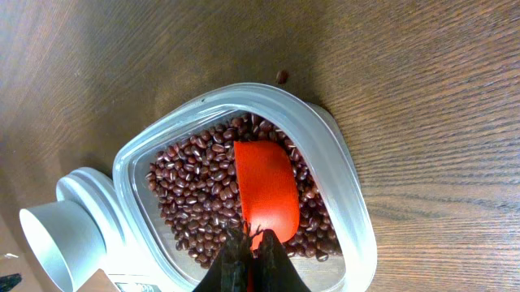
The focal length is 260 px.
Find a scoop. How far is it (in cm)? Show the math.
Location: (264, 169)
Edge pixels: (240, 194), (296, 186)
Apparent size = √((296 − 240)² + (194 − 186)²) = 57 px
Real size ≈ 2.9 cm
Depth = focal length × real size / apparent size = 260 × 2.9 / 57 = 13.2 cm
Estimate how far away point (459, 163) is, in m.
0.135
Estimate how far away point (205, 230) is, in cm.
18.3
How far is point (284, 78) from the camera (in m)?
0.171
